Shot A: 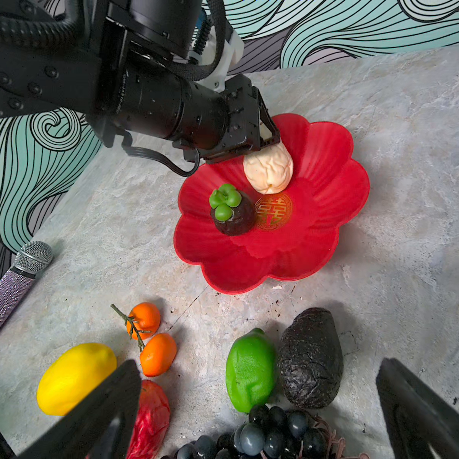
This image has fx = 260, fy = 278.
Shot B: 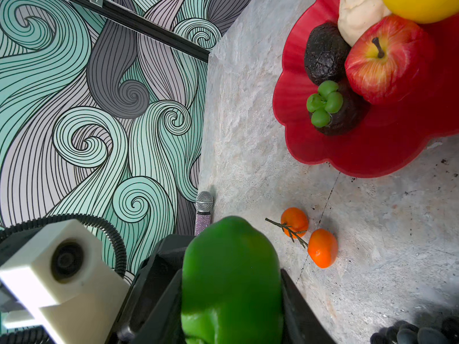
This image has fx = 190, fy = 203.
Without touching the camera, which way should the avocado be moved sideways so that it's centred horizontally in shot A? Left.
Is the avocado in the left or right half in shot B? Right.
